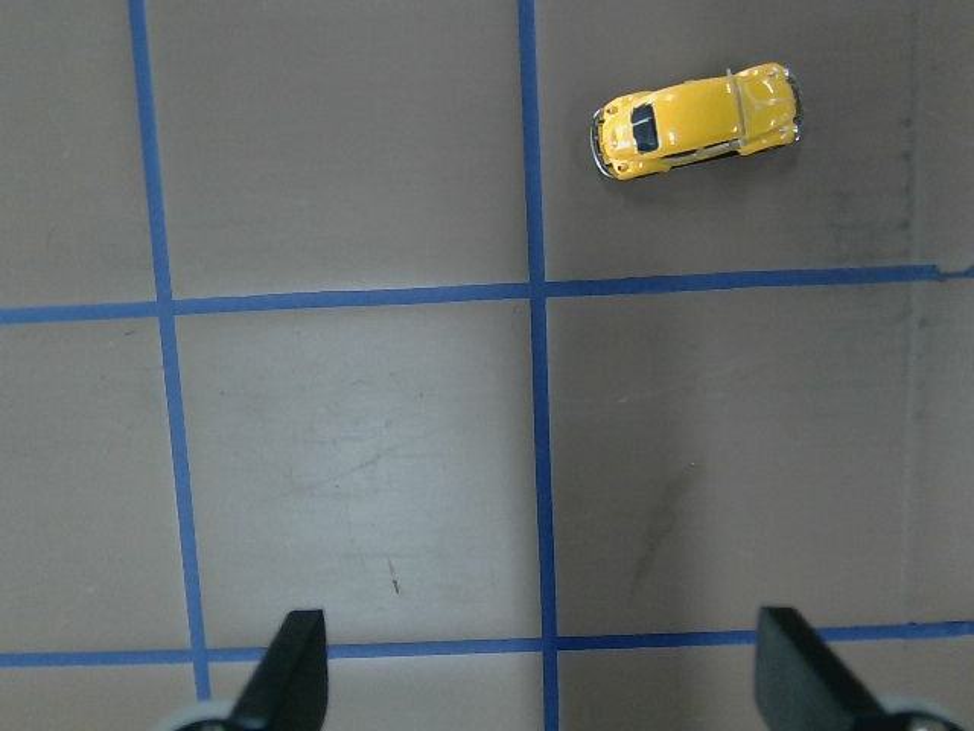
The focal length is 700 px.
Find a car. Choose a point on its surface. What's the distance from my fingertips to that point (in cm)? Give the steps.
Where the fingertips would meet: pixel (545, 621), depth ≈ 16.0 cm
Car: pixel (746, 113), depth ≈ 40.3 cm
Ahead = object depth − fingertip depth = 40.3 − 16.0 = 24.3 cm
Right of the fingertips ≈ 13.3 cm
Down from the fingertips ≈ -20.2 cm
Distance = √(ahead² + right² + down²) = √(24.3² + 13.3² + (-20.2)²) = 34.3 cm
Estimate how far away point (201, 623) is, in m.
0.486
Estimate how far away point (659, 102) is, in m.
0.403
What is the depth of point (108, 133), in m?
0.447
